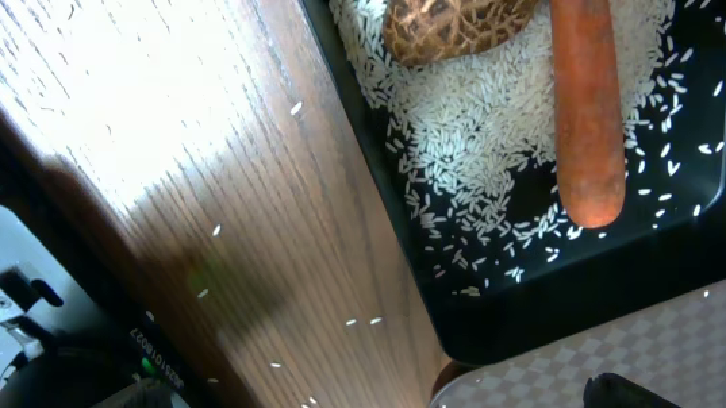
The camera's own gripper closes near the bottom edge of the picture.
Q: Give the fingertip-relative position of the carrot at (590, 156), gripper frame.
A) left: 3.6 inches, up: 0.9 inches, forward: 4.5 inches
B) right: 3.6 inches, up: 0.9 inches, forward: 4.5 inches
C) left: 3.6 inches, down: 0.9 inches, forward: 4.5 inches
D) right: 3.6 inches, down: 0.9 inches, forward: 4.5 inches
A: B) right: 3.6 inches, up: 0.9 inches, forward: 4.5 inches
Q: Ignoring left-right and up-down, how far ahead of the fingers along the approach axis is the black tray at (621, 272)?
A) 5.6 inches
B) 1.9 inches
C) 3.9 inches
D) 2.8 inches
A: A) 5.6 inches
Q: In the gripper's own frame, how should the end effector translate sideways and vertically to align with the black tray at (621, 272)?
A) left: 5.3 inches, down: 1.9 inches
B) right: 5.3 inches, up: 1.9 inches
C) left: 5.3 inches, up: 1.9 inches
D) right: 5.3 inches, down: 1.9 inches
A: D) right: 5.3 inches, down: 1.9 inches
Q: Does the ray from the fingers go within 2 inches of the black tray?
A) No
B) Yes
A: A) No
